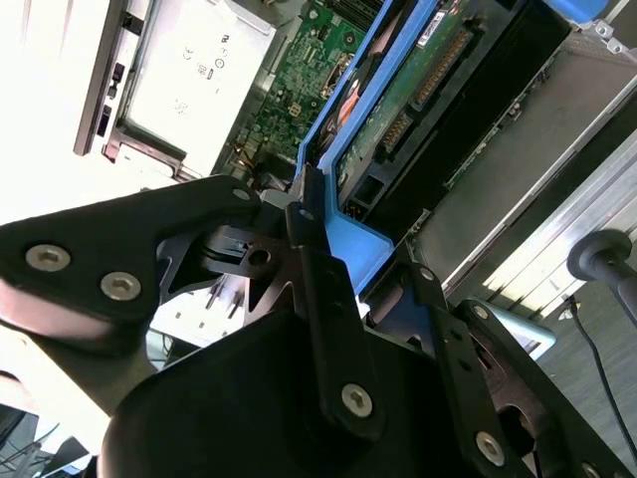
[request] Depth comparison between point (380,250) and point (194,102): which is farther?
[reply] point (194,102)
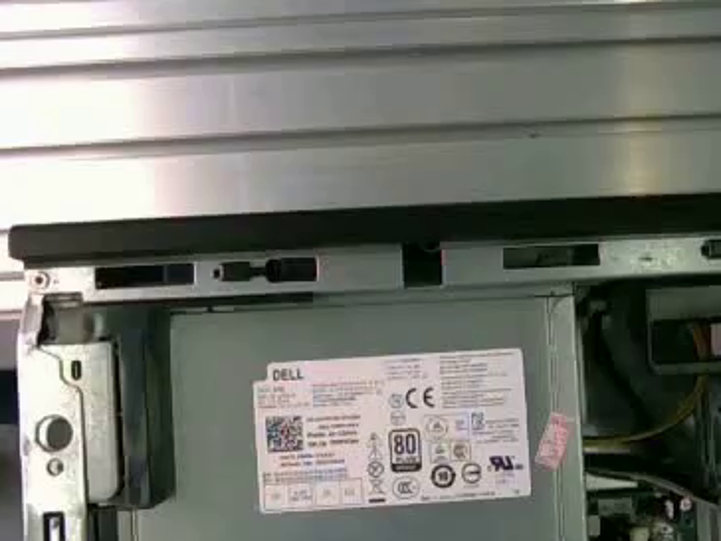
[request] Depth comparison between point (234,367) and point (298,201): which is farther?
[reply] point (298,201)
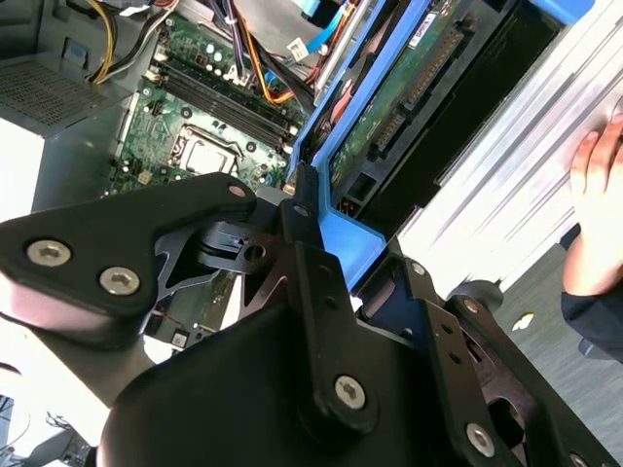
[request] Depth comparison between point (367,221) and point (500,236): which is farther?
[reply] point (500,236)
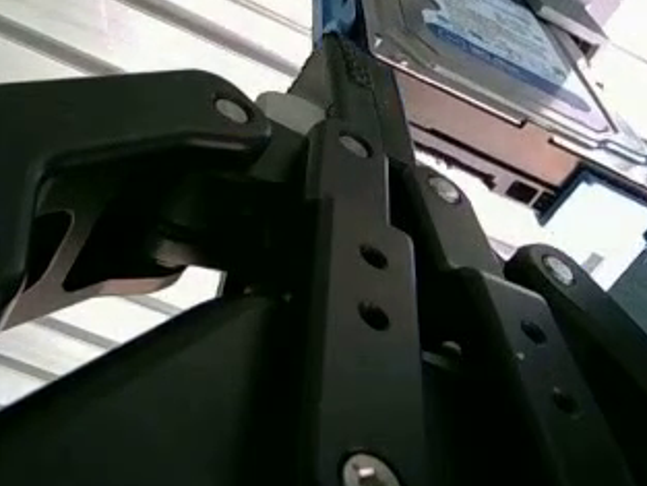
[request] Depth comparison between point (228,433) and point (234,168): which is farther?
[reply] point (234,168)
